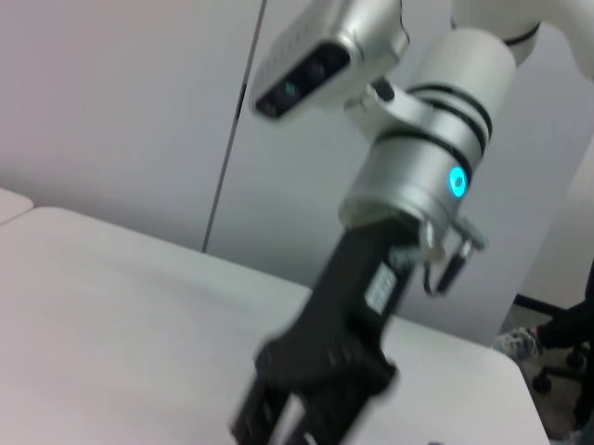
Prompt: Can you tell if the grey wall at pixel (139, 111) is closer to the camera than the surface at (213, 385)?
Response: no

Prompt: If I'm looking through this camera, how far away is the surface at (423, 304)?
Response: 705 mm

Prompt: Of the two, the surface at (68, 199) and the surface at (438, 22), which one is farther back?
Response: the surface at (68, 199)

